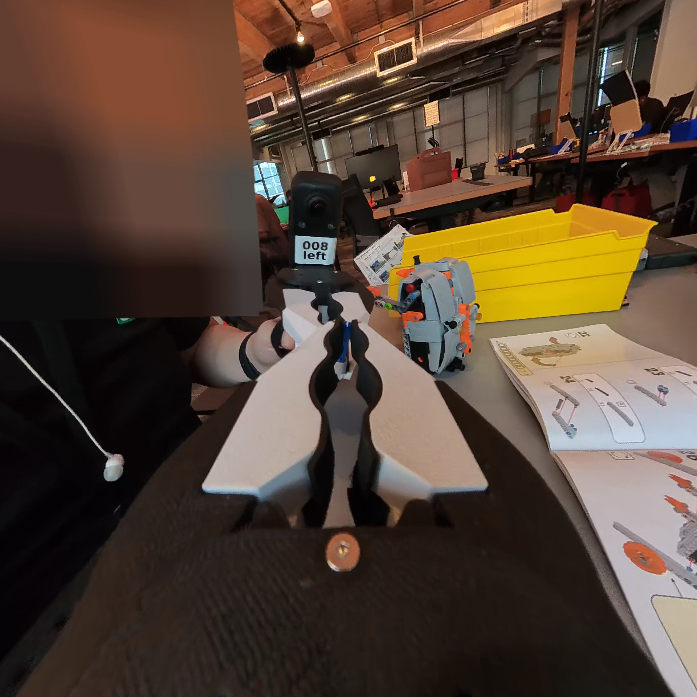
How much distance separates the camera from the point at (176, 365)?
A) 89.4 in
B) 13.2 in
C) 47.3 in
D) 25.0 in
B) 13.2 in

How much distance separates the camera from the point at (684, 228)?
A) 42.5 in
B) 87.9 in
B) 87.9 in

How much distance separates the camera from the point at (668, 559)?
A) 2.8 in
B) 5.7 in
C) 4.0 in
B) 5.7 in

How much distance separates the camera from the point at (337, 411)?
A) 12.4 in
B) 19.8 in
A) 12.4 in

